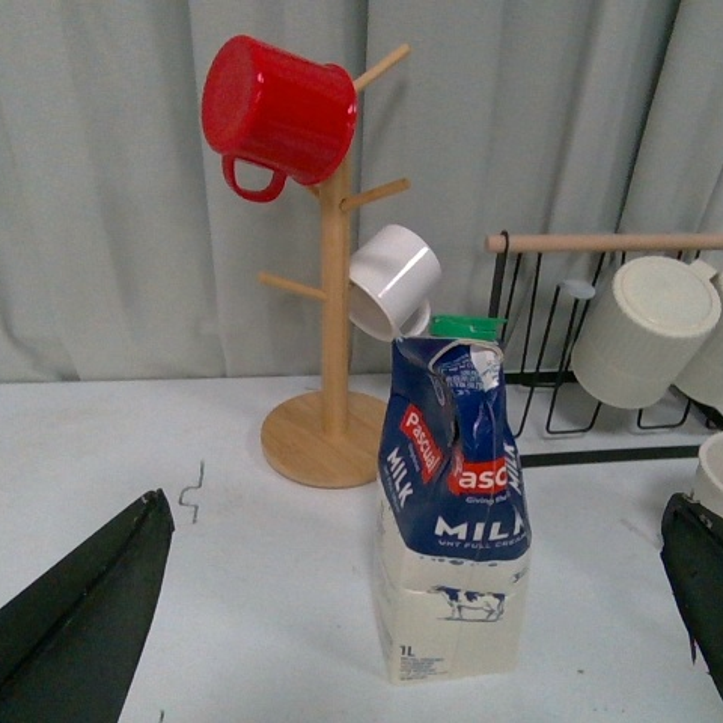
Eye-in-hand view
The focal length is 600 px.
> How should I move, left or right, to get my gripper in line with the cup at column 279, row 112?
left
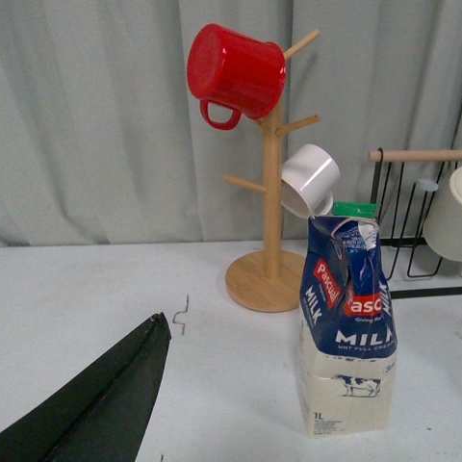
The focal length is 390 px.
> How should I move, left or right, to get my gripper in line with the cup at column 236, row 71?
left
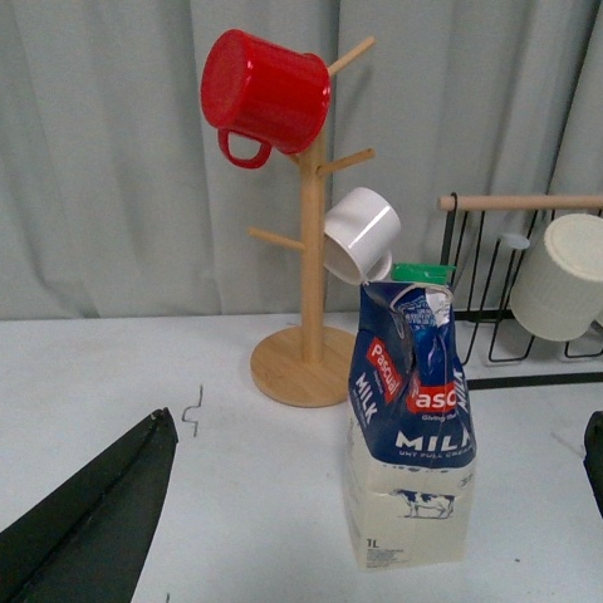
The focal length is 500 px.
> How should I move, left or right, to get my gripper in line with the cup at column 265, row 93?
left
